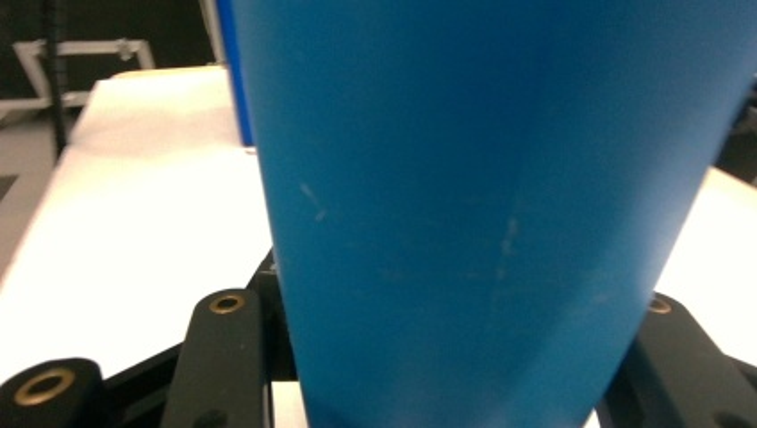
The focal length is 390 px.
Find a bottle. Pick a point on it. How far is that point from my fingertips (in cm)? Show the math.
Where the fingertips would meet: pixel (408, 236), depth ~ 11.2 cm
Bottle: pixel (482, 179), depth ~ 4.0 cm
Forward = object depth - fingertip depth = 4.0 - 11.2 = -7.2 cm
Right of the fingertips ~ 0.2 cm
Down from the fingertips ~ -1.0 cm
Total distance = sqrt(forward**2 + right**2 + down**2) = sqrt((-7.2)**2 + 0.2**2 + (-1.0)**2) = 7.3 cm
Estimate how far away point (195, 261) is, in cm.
23.2
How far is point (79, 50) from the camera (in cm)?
160.8
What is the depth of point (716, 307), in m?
0.226
